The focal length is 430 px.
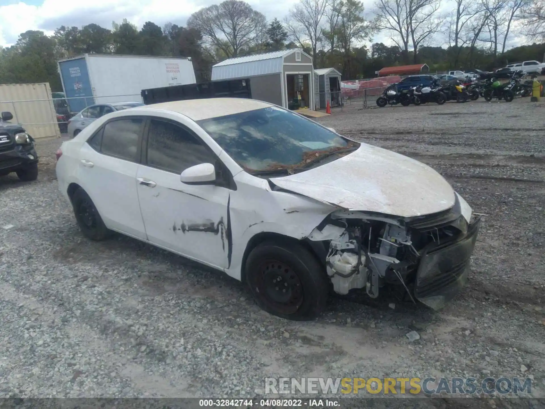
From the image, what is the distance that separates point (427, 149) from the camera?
10.1 metres

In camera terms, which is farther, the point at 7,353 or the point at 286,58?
the point at 286,58

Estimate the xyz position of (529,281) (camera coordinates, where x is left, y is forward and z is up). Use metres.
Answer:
(-2.26, 3.76, -0.68)

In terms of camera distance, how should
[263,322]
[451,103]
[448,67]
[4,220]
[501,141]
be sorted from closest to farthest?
1. [263,322]
2. [4,220]
3. [501,141]
4. [451,103]
5. [448,67]

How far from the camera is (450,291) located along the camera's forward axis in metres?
3.17

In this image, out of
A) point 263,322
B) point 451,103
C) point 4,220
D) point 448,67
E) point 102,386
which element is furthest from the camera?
point 448,67

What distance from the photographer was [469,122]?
14.3 metres

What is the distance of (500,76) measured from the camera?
27.3 metres

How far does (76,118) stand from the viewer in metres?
14.8

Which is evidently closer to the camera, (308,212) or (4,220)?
(308,212)

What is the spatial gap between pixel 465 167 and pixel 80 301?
6939 mm

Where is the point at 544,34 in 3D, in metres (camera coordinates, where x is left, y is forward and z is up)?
(-32.19, 50.47, 20.08)

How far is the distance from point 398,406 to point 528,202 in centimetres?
429

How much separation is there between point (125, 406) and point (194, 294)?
1.37 m

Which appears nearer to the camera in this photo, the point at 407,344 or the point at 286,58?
the point at 407,344

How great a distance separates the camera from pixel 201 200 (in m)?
3.61

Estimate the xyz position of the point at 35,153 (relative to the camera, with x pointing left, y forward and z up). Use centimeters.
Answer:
(497, 895, 107)

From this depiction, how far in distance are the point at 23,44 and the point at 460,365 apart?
6787cm

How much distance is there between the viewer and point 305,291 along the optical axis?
3184 mm

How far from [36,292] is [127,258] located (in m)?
0.96

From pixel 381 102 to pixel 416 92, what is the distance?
7.34 feet

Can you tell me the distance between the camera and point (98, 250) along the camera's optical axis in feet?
16.7

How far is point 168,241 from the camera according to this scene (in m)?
4.05
